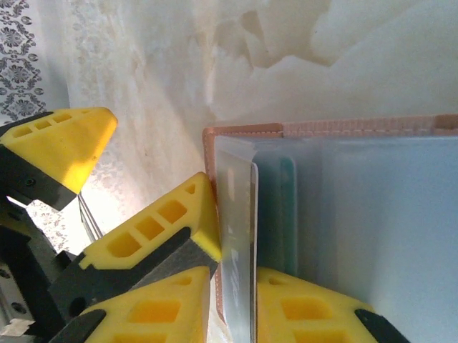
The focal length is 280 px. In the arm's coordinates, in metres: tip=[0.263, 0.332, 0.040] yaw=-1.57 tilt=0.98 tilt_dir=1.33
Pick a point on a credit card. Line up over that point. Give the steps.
Credit card: pixel (237, 215)
Spot straight below the gripper: (259, 268)
Gap right in the image: about -0.011 m
Gap up in the image: about 0.017 m
Image right, in the arm's axes = (cos(yaw), sin(yaw)) = (cos(-1.57), sin(-1.57)) = (0.001, -1.000)
Image up, in the arm's axes = (-sin(yaw), cos(yaw)) = (1.000, 0.001)
Move = gap right * image right + gap up * image up = -0.011 * (0.001, -1.000) + 0.017 * (1.000, 0.001) = (0.017, 0.011) m
Goal = tip + move = (0.263, 0.332) + (0.017, 0.011) = (0.280, 0.343) m
Distance to move = sqrt(0.017^2 + 0.011^2) = 0.02025 m
Already lined up (within 0.02 m)? 0.02025 >= 0.02, so no
